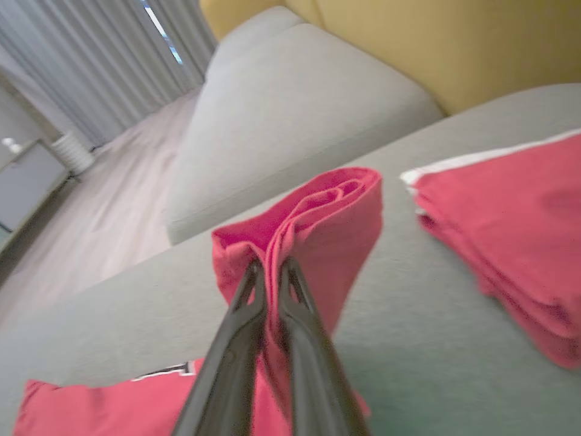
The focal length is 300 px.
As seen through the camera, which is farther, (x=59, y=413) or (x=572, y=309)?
(x=59, y=413)

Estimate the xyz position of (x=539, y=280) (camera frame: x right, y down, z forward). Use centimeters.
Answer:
(12.3, 3.1, 15.0)

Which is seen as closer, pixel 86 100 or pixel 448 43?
pixel 448 43

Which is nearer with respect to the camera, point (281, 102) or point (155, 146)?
point (281, 102)

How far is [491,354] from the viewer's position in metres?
0.168

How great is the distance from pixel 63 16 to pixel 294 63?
336.3 cm

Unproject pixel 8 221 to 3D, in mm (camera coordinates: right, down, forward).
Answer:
(-1949, 15, 1883)

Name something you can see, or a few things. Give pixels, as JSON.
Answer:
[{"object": "red cloth", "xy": [306, 230]}]

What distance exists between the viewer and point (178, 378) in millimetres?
220

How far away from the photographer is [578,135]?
218mm

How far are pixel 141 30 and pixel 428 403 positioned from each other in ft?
12.460

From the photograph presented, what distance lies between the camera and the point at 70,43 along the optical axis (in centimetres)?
295.9

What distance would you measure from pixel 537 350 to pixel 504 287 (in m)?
0.038

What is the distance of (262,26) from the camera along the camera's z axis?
163.2cm

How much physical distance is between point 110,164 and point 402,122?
282.6 cm

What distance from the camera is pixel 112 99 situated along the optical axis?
3.315m

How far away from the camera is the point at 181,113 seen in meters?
2.721

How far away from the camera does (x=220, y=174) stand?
22.16 inches
